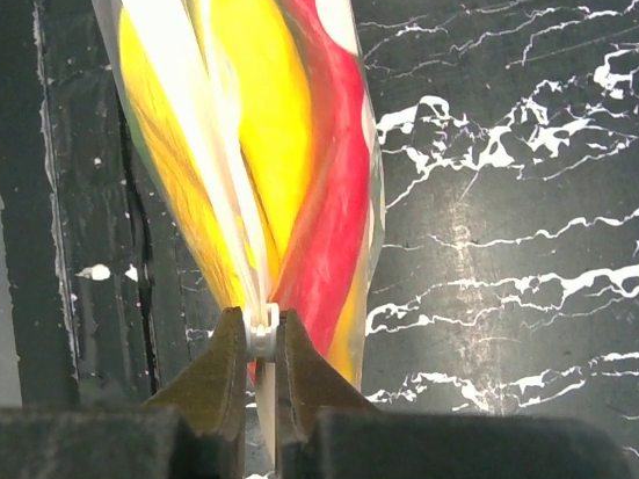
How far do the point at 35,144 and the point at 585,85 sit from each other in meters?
0.417

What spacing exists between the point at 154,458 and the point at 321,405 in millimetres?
51

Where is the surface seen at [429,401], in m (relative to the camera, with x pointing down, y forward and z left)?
(0.113, 0.355, -0.075)

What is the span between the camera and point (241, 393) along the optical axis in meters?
0.083

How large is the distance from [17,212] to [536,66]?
41.3cm

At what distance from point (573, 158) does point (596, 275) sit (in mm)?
79

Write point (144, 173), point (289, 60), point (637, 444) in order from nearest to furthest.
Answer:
point (289, 60) → point (637, 444) → point (144, 173)

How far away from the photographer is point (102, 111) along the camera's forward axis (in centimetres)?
40.0

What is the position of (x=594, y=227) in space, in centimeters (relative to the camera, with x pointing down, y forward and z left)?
(-0.7, 34.7, -17.9)

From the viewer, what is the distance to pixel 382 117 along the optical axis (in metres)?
0.368

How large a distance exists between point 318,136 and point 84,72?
323 mm

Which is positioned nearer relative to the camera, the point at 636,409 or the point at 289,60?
the point at 289,60

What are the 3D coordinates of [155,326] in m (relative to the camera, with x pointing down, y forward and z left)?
(0.069, 0.387, 0.131)

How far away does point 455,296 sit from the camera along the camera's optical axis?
1.168ft

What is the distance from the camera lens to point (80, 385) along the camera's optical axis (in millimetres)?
390

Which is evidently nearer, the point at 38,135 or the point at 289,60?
the point at 289,60

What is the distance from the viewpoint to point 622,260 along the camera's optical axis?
1.128 feet

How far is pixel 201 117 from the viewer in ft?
0.429

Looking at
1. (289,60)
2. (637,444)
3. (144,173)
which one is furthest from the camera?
(144,173)

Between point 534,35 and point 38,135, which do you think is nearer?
point 534,35

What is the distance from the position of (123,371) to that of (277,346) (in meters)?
0.322

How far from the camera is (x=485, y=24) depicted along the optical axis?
36.1cm

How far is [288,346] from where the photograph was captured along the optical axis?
0.109 m
